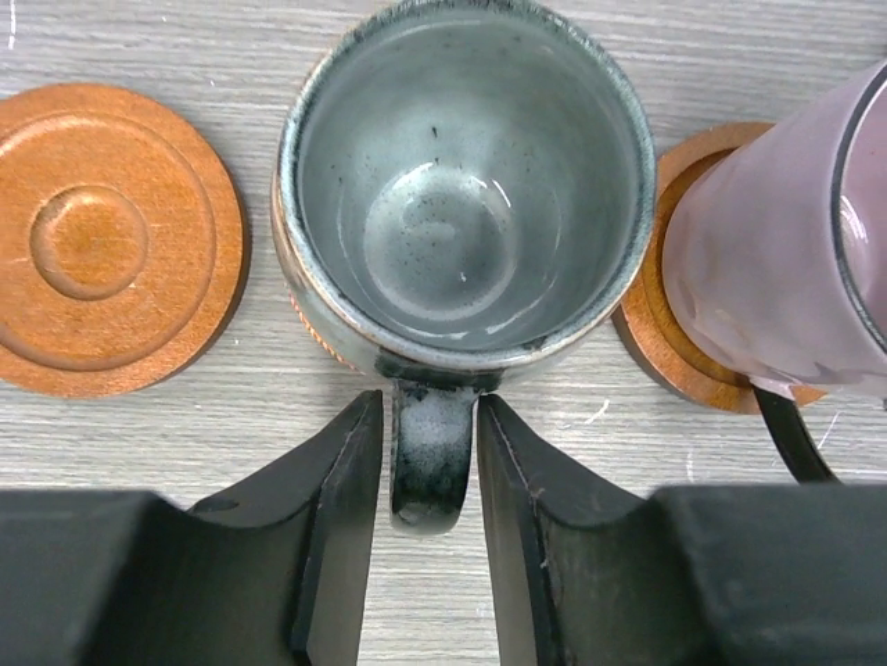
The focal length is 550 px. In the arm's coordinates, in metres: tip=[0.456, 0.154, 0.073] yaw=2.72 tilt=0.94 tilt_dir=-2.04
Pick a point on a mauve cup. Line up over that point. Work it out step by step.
Mauve cup: at (776, 262)
Spot straight below the gripper: (428, 404)
Offset right in the image ≈ 0.085 m
Offset up in the image ≈ 0.035 m
Image right, in the arm's axes = (cos(yaw), sin(yaw)) = (cos(2.72), sin(2.72)) = (-0.912, 0.409)
Image up, in the arm's axes = (-sin(yaw), cos(yaw)) = (-0.409, -0.912)
Move = offset right * image right + offset up * image up = 0.085 * (-0.912, 0.409) + 0.035 * (-0.409, -0.912) = (-0.092, 0.003) m
Target = tip + move = (0.456, 0.154) + (-0.092, 0.003) = (0.364, 0.157) m
Length of the move = sqrt((-0.092)^2 + 0.003^2) = 0.092 m
Lined up before the move (within 0.02 m)? 0.092 >= 0.02, so no
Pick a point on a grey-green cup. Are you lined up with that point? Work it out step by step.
Grey-green cup: at (466, 179)
Spot straight below the gripper: (428, 404)
Offset right in the image ≈ 0.011 m
Offset up in the image ≈ 0.063 m
Image right, in the arm's axes = (cos(yaw), sin(yaw)) = (cos(2.72), sin(2.72)) = (-0.912, 0.409)
Image up, in the arm's axes = (-sin(yaw), cos(yaw)) = (-0.409, -0.912)
Move = offset right * image right + offset up * image up = 0.011 * (-0.912, 0.409) + 0.063 * (-0.409, -0.912) = (-0.036, -0.053) m
Target = tip + move = (0.456, 0.154) + (-0.036, -0.053) = (0.420, 0.101) m
Length of the move = sqrt((-0.036)^2 + (-0.053)^2) = 0.064 m
Lined up (within 0.02 m)? 0.064 >= 0.02, so no
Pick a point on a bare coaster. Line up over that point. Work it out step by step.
Bare coaster: at (104, 236)
Spot straight below the gripper: (428, 404)
Offset right in the image ≈ -0.114 m
Offset up in the image ≈ 0.058 m
Image right, in the arm's axes = (cos(yaw), sin(yaw)) = (cos(2.72), sin(2.72)) = (-0.912, 0.409)
Image up, in the arm's axes = (-sin(yaw), cos(yaw)) = (-0.409, -0.912)
Move = offset right * image right + offset up * image up = -0.114 * (-0.912, 0.409) + 0.058 * (-0.409, -0.912) = (0.080, -0.100) m
Target = tip + move = (0.456, 0.154) + (0.080, -0.100) = (0.536, 0.054) m
Length of the move = sqrt(0.080^2 + (-0.100)^2) = 0.128 m
Lined up before the move (within 0.02 m)? 0.128 >= 0.02, so no
